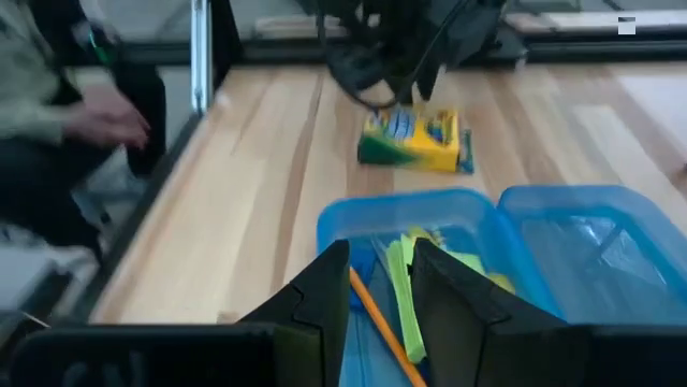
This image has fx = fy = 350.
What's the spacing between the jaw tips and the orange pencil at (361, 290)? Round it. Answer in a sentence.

The orange pencil at (361, 290) lies roughly 17cm from the fingertips.

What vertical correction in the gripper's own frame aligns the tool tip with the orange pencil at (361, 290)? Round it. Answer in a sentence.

The up/down move of the end effector in its own frame that lines it up with the orange pencil at (361, 290) is 11cm down.

